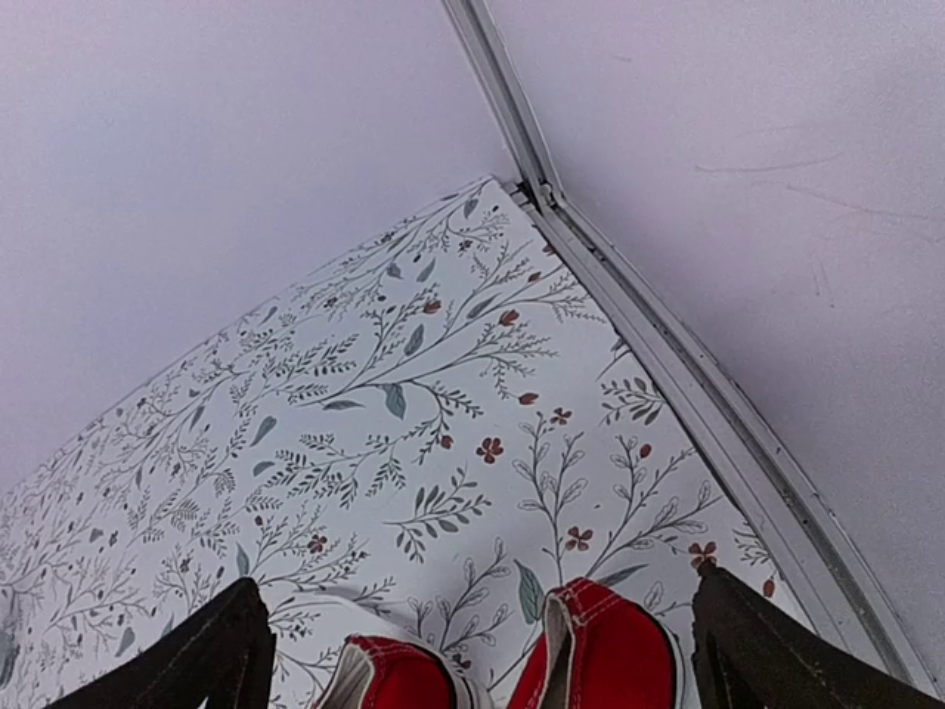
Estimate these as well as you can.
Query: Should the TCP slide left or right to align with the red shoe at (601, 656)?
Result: Right.
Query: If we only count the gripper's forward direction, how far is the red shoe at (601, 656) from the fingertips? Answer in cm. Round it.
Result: ~3 centimetres.
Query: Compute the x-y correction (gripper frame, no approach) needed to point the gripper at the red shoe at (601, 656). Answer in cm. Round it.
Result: Right: 4 centimetres; down: 7 centimetres.
